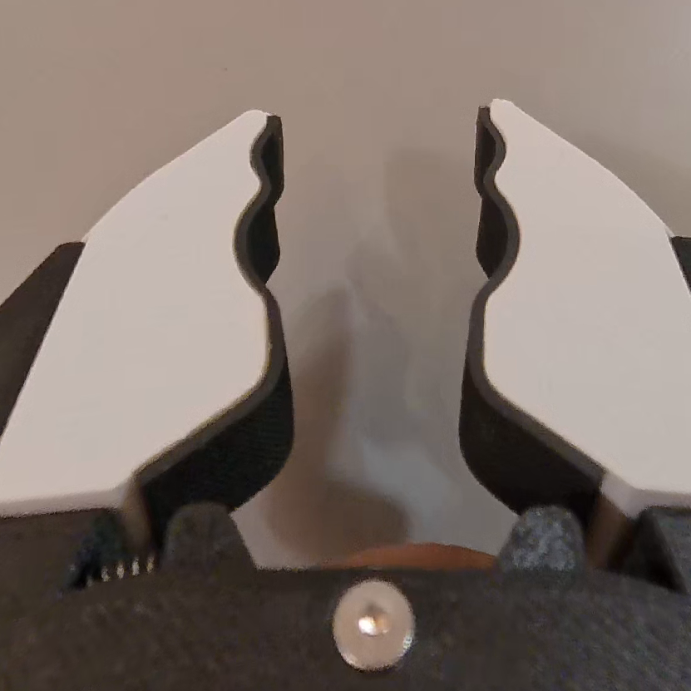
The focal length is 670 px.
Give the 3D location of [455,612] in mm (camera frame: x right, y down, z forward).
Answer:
(9, 19, 57)

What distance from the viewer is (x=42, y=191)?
180 millimetres

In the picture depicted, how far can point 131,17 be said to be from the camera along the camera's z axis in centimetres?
18.1

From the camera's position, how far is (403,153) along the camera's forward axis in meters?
0.171

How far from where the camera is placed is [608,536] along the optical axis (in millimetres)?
70

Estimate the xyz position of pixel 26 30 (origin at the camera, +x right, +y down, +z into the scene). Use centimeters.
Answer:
(-9.3, -9.1, 18.3)

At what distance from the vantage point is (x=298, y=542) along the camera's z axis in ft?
0.556

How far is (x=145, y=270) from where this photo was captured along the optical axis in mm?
90

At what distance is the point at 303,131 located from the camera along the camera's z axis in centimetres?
17.4

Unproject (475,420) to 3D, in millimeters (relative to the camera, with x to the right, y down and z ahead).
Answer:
(15, 7, 79)

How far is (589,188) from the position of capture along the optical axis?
9.8 centimetres

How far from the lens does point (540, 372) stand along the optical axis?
0.250 ft
